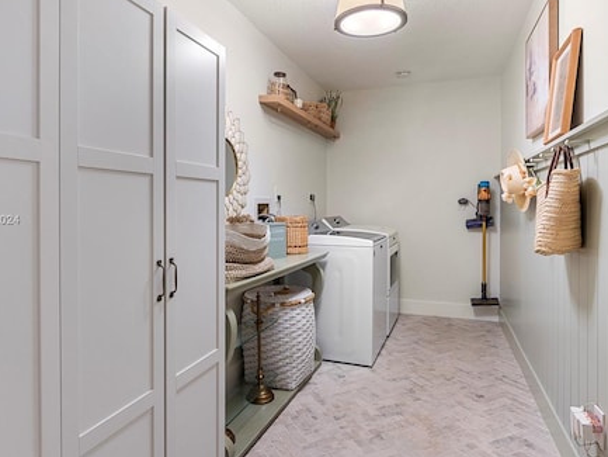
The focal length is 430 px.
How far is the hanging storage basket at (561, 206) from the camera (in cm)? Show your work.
Edge pixels: (558, 145), (557, 255)
Physical size ≈ 38.3 cm
Size in pixels = √((558 − 557)² + (255 − 145)²) = 110 px
Distance from the camera = focal length × physical size ÷ size in pixels = 430 × 38.3 ÷ 110 = 149.7 cm
